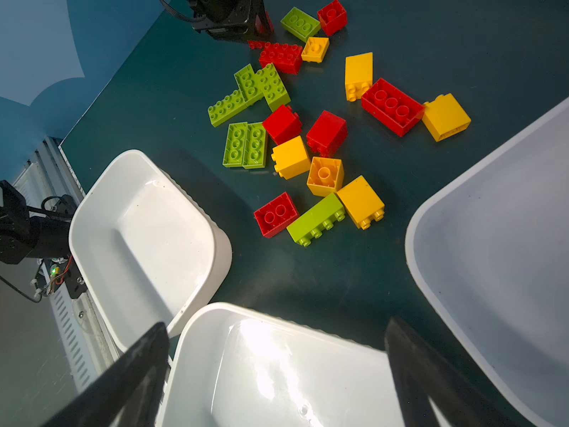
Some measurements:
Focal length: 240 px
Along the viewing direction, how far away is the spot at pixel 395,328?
The spot at pixel 395,328 sits 9.3 cm from the camera.
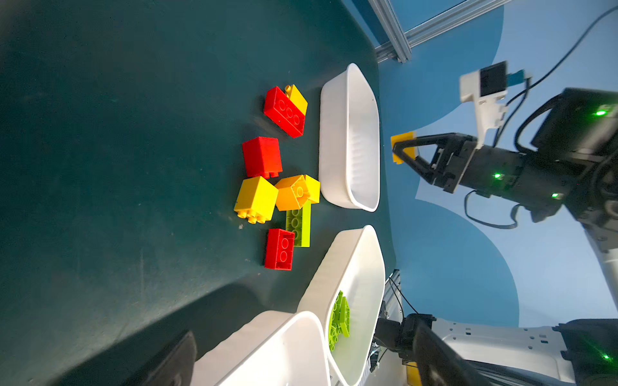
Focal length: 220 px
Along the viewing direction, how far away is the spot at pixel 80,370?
The spot at pixel 80,370 sits 14.5 cm from the camera.
